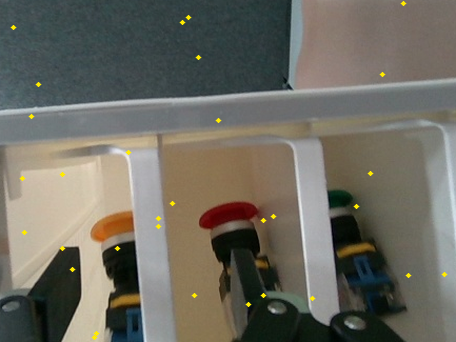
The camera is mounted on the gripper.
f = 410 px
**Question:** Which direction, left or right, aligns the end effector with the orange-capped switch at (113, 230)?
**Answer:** Left

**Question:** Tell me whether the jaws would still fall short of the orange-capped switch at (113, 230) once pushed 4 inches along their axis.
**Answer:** No

